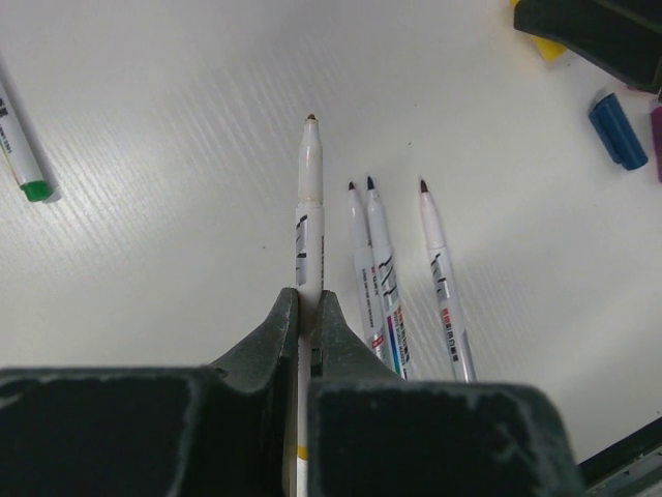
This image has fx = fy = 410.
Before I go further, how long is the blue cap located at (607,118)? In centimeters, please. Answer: 4.1 cm
